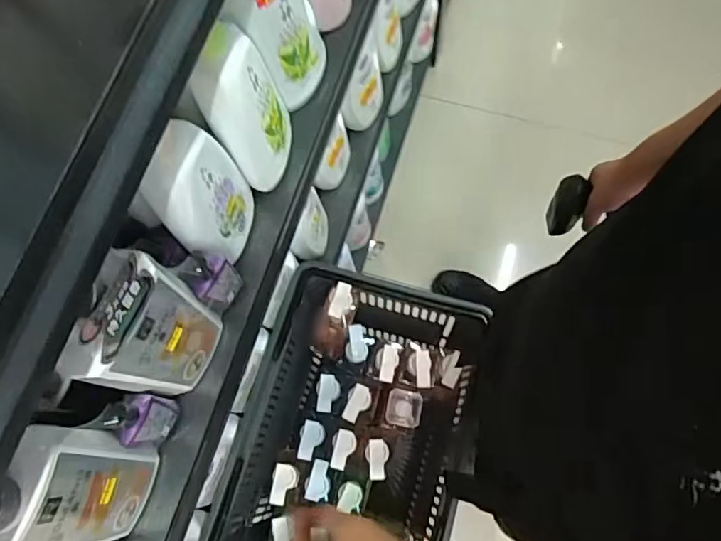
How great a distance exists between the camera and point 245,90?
51.6cm

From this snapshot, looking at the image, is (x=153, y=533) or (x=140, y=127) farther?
(x=153, y=533)

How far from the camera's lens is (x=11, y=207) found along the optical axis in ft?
0.981

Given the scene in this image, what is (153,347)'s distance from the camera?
44.7 centimetres

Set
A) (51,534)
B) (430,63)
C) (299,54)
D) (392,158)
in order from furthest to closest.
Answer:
(430,63) → (392,158) → (299,54) → (51,534)

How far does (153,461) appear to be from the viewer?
0.531 metres

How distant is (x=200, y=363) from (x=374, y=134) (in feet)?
2.102

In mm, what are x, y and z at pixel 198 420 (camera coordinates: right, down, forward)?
(-172, 160, 575)

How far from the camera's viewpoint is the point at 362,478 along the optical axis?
2.717 feet

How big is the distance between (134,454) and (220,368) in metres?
0.121

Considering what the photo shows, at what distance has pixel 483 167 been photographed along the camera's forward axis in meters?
1.840

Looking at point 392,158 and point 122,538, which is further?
point 392,158

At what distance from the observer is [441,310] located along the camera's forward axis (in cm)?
82.0

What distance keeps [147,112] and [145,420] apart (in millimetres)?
306

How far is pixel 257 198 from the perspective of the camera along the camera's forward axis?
2.032 feet

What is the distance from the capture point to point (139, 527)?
1.772 ft

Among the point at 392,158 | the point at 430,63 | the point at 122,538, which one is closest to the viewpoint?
the point at 122,538

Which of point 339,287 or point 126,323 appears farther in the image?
point 339,287

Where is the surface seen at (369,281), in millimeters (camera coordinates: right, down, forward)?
(16, 16, 816)

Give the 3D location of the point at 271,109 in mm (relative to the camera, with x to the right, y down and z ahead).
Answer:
(-92, -171, 571)

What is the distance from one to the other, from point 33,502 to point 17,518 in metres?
0.013

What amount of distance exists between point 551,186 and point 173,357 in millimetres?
1705

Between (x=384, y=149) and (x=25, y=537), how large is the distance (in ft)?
3.917
